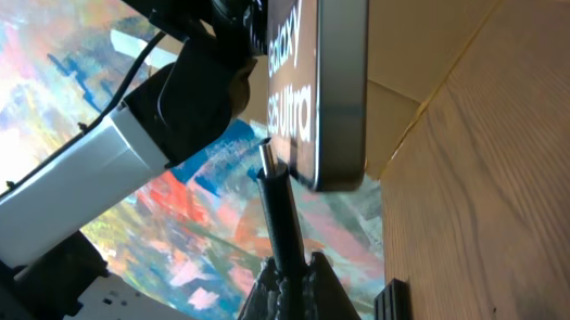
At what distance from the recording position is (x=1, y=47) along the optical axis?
91.9cm

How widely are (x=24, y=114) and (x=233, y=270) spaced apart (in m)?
0.774

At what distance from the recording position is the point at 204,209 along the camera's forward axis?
1.030m

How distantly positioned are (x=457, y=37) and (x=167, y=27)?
22.88 inches

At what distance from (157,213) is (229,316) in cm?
46.8

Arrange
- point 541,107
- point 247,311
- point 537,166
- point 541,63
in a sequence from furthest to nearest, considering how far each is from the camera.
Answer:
point 541,63
point 541,107
point 537,166
point 247,311

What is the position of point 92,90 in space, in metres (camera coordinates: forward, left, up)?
(0.918, 0.504, 0.182)

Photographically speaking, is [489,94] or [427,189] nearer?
[489,94]

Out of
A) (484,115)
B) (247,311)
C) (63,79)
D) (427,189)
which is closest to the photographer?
(247,311)

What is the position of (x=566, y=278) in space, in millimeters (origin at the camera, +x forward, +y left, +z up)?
(272, -219, -92)

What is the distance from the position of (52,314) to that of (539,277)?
40.9 centimetres

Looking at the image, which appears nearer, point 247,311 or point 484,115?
point 247,311

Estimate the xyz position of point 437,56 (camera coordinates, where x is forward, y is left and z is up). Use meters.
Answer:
(0.663, -0.289, 0.196)

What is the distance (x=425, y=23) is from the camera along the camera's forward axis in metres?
0.634

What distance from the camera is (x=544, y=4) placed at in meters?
0.455

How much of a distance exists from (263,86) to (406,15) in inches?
12.45

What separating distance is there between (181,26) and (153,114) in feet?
0.208

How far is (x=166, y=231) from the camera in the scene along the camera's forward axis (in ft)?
3.654

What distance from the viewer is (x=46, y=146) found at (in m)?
1.054

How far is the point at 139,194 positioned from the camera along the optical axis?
3.484 feet

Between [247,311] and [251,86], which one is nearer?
[247,311]

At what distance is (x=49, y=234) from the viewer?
269 millimetres

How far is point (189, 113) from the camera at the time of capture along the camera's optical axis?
0.217 m
